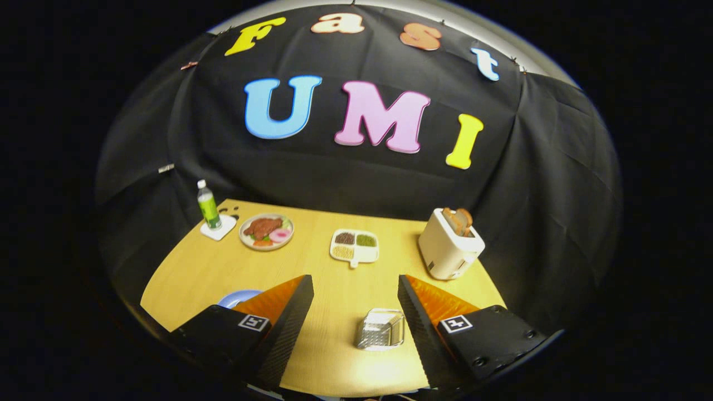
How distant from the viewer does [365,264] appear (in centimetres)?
55.2

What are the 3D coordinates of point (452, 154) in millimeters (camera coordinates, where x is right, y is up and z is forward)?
(430, 288, 750)

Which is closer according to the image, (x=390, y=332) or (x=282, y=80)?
(x=390, y=332)

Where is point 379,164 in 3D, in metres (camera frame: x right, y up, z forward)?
(0.079, 0.212, 0.756)

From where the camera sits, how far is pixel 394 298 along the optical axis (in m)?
0.43

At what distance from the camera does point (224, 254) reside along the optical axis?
458 mm

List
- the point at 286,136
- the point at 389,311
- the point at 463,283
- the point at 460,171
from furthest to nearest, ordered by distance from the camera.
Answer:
the point at 460,171
the point at 286,136
the point at 463,283
the point at 389,311

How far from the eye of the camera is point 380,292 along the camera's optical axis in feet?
1.47

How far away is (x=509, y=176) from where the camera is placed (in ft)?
2.47

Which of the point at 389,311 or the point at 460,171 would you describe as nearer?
the point at 389,311

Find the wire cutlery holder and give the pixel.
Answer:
(381, 329)

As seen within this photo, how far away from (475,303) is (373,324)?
0.33 metres

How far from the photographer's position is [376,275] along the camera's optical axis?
0.51 meters

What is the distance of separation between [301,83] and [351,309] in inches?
34.67

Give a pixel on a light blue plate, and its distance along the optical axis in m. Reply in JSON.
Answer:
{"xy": [237, 297], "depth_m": 0.313}

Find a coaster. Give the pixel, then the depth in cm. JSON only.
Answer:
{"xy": [216, 233], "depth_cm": 52.9}

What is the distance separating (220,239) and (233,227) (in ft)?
0.29

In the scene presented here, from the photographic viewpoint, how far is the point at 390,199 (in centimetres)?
85.4

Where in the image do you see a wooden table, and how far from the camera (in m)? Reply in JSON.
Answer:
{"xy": [334, 278], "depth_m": 0.478}

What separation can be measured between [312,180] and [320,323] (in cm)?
63.3

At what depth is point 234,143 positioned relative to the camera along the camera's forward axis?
628 mm
